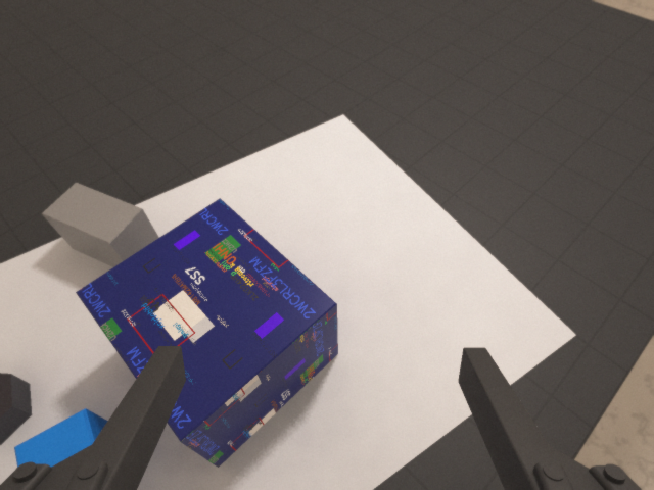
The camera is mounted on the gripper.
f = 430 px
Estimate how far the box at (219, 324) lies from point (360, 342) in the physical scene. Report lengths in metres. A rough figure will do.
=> 0.11
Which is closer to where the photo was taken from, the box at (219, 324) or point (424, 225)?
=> box at (219, 324)
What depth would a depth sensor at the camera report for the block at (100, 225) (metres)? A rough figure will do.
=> 0.31
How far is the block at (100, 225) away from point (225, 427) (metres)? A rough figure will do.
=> 0.17
